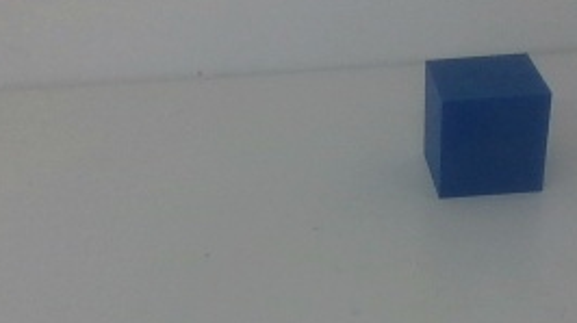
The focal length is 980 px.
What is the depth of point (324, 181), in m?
0.496
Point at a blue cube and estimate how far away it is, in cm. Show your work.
Location: (486, 89)
Edges: (488, 57), (488, 194)
Apparent size = 194 - 57 = 137 px
Real size ≈ 6.4 cm
Depth = focal length · real size / apparent size = 980 · 6.4 / 137 = 45.8 cm
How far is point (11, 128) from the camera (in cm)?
56.9
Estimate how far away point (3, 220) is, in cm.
48.0
